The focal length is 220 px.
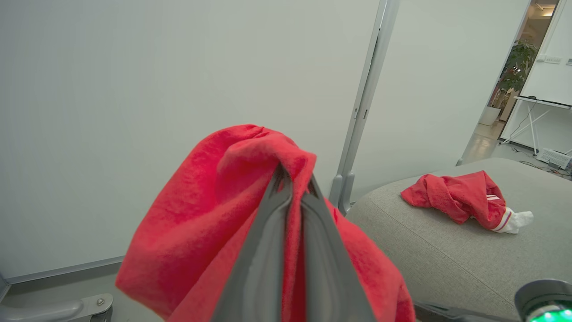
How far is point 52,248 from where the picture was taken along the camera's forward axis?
0.469 meters

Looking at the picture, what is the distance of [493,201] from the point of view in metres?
0.423

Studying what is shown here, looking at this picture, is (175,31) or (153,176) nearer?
(175,31)

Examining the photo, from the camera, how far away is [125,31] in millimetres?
383

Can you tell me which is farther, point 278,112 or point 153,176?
point 278,112

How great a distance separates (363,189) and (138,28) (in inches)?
36.18

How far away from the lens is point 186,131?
20.21 inches

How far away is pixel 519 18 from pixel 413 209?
4.041 ft

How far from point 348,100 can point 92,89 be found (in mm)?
660

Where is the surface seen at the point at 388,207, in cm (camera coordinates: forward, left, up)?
(51.6, -24.1, -12.6)

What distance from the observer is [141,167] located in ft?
1.634

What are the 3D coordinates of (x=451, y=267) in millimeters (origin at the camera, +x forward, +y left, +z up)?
(385, -300, -206)

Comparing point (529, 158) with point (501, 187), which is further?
point (529, 158)

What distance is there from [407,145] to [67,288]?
4.133ft

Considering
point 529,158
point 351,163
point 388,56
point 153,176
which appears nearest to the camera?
point 153,176

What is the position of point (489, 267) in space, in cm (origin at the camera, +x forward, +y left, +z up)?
(36.3, -35.4, -19.8)

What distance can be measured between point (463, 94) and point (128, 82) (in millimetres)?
1298

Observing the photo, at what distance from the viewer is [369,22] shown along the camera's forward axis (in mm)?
634

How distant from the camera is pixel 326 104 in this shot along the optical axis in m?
0.683

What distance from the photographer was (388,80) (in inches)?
30.04

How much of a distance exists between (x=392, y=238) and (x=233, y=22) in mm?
578

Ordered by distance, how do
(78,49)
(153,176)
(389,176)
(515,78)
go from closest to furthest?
(78,49), (153,176), (389,176), (515,78)

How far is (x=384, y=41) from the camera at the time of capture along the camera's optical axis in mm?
690
